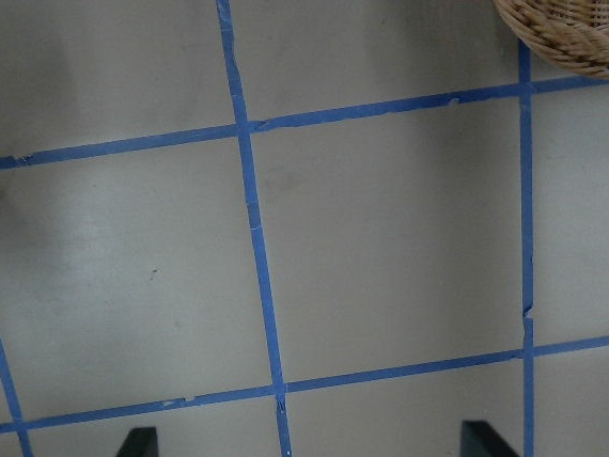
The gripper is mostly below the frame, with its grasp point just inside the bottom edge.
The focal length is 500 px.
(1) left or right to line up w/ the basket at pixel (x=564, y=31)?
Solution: Right
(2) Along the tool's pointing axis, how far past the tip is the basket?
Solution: About 9.2 inches
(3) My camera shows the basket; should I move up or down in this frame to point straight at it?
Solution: Up
